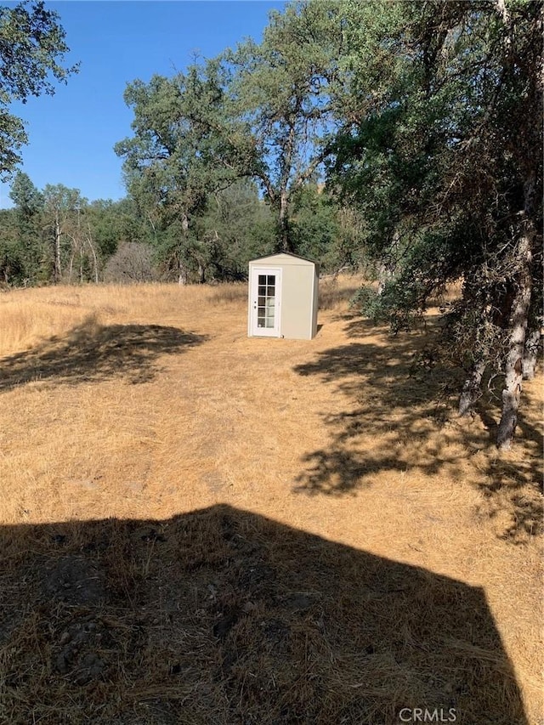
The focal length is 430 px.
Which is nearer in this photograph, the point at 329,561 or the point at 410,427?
the point at 329,561

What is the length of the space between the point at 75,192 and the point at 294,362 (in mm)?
53288

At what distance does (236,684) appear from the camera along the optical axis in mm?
2168

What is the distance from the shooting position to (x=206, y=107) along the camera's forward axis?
74.6 ft

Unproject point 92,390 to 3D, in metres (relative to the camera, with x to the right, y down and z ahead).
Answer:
(-2.96, 0.46, 7.16)

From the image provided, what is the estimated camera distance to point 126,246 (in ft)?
111

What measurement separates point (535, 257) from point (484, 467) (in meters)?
2.12

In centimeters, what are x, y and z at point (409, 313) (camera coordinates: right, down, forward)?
(182, -66, 578)

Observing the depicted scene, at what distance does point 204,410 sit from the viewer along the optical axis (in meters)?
6.39

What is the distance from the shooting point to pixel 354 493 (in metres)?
4.12

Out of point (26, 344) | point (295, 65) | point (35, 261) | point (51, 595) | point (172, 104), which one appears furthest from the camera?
point (35, 261)

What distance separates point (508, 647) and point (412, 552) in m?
0.91

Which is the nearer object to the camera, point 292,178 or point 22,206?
point 292,178

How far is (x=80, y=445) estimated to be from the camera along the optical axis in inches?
194

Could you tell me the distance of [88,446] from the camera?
4.93 meters

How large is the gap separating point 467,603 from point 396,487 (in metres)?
1.51

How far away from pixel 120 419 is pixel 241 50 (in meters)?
17.9

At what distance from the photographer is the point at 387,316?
6.05m

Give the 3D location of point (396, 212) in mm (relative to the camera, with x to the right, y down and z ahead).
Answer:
(1503, -1805, 5246)

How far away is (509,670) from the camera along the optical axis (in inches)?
87.9

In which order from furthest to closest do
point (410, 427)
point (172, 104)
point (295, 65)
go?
point (172, 104), point (295, 65), point (410, 427)

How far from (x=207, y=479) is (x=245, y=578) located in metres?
1.52

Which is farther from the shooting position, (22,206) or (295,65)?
(22,206)
